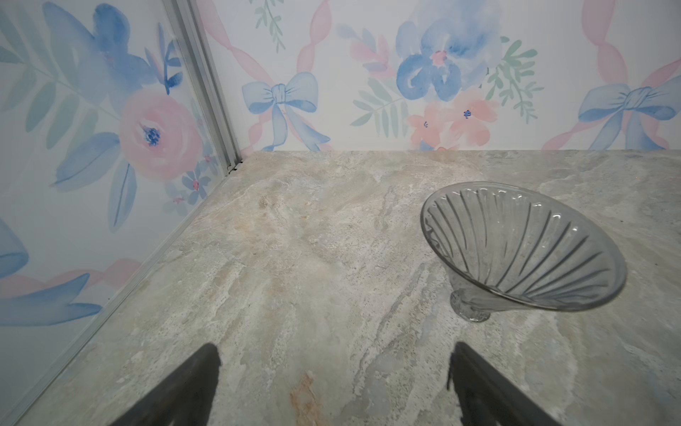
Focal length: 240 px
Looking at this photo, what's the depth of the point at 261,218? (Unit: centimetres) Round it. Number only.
32
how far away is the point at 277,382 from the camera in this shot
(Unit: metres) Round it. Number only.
0.17
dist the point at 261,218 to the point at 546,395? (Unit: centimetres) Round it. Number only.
31
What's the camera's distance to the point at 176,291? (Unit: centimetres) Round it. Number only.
24
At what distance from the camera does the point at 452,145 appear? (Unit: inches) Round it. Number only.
17
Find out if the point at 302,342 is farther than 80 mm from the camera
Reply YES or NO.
YES
